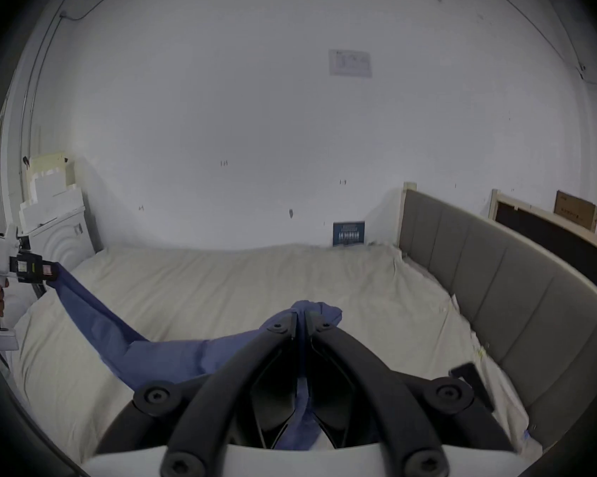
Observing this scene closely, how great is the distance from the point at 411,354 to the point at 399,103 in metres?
1.10

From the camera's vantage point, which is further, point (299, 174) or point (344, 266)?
point (299, 174)

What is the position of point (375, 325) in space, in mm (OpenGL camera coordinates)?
(216, -251, -513)

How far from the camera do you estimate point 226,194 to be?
1.01 metres

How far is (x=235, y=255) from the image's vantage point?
99.1 centimetres

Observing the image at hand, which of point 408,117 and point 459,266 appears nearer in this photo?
point 459,266

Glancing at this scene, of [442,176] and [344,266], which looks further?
[442,176]

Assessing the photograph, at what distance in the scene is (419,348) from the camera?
1.333ft

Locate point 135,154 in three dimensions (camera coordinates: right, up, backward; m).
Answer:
(-1.023, 0.505, -0.906)

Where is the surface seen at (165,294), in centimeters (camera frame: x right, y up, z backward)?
(-52.2, -22.8, -66.3)

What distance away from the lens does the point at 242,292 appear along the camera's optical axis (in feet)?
2.30

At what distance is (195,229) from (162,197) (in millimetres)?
291

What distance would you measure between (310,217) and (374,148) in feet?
1.62

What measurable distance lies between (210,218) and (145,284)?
0.51 m

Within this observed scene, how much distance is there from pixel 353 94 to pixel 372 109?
120 mm

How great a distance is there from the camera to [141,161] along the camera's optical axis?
3.037 ft

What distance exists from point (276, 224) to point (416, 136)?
90.3 cm

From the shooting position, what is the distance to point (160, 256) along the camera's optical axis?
0.97 m

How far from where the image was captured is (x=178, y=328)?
0.52 meters

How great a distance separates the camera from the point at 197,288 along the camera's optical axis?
0.72 m

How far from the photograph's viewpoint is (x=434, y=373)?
12.99 inches
